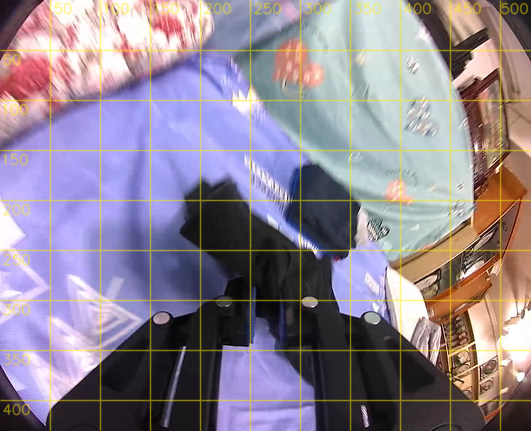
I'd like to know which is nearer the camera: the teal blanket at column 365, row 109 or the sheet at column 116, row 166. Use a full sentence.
Looking at the teal blanket at column 365, row 109 and the sheet at column 116, row 166, what sits nearer the lens is the sheet.

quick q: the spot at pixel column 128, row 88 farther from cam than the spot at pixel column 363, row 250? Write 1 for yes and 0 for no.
0

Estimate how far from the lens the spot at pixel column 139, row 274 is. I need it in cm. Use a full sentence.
In camera coordinates, the spot at pixel column 139, row 274 has a depth of 18.8 centimeters.

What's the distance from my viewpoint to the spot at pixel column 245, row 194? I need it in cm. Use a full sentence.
Measured from the camera, the spot at pixel column 245, row 194 is 38.1 centimeters away.

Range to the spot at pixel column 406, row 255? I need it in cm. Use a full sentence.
The range from the camera to the spot at pixel column 406, row 255 is 95.4 centimeters.

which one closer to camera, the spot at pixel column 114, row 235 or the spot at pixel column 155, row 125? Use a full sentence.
Of the spot at pixel column 114, row 235 and the spot at pixel column 155, row 125, the camera is closer to the spot at pixel column 114, row 235.

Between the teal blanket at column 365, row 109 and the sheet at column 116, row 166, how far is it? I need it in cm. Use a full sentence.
A string stretched from the sheet at column 116, row 166 to the teal blanket at column 365, row 109 would measure 62.0 centimeters.

